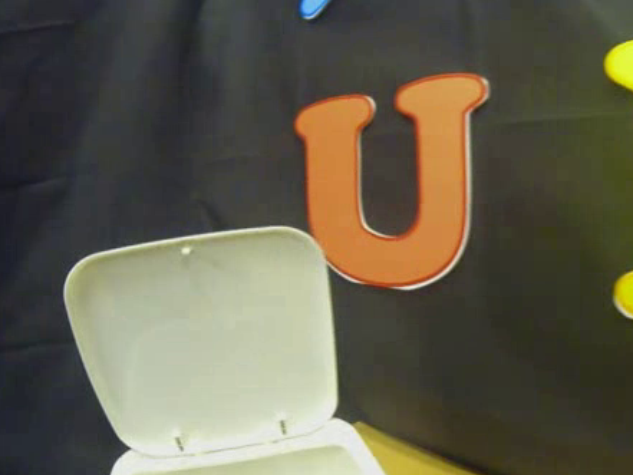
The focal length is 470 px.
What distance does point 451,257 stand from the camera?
533 millimetres

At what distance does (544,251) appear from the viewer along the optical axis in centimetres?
43.5

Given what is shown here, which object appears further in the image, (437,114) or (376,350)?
(376,350)

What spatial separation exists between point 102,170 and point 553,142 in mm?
822

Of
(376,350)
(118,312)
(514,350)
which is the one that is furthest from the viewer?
(376,350)

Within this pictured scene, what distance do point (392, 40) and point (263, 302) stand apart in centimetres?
45.6

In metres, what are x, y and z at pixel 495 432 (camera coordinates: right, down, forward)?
(0.232, 0.283, 0.511)

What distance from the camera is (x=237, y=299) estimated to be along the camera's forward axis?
1.111 ft

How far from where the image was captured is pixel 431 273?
55.9 cm

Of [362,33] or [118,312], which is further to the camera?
[362,33]

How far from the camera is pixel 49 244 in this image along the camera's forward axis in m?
0.91

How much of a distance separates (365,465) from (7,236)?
1.03 meters

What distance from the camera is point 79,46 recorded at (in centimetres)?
85.0

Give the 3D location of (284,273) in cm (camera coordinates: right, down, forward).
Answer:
(-2.4, 3.0, 34.3)

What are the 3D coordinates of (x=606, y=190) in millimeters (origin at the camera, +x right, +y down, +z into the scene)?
(273, -64, 376)

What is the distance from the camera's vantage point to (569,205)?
0.41m

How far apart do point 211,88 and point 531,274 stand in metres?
0.80

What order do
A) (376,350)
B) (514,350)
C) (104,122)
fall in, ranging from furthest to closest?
(104,122) > (376,350) > (514,350)

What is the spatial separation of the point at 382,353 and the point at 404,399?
0.09 m

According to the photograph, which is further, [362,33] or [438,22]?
[362,33]

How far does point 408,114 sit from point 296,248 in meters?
0.32

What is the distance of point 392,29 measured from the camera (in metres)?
0.57

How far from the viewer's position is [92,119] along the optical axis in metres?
0.88
